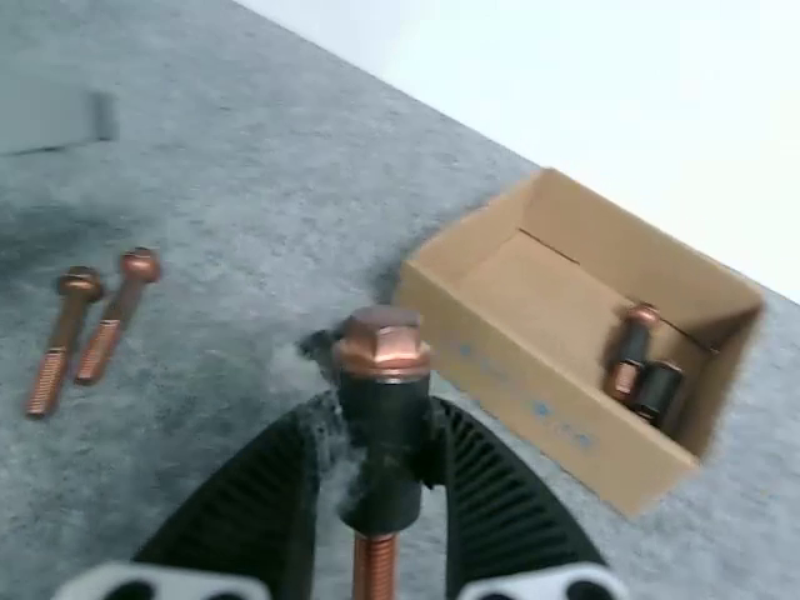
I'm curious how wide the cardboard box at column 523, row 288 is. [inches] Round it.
6 inches.
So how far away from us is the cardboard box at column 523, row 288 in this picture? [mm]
359 millimeters.
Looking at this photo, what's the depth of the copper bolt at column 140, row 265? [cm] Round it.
28 centimeters.
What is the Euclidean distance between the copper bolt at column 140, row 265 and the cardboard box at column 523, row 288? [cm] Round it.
22 centimeters.
